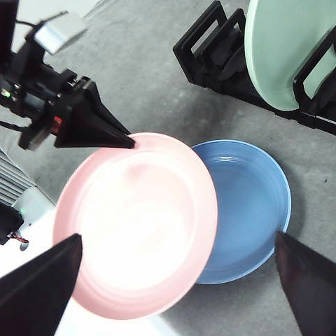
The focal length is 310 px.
Is the gap between the fingertips and the upright green plate at column 295, row 45 smaller than 15 cm? -> No.
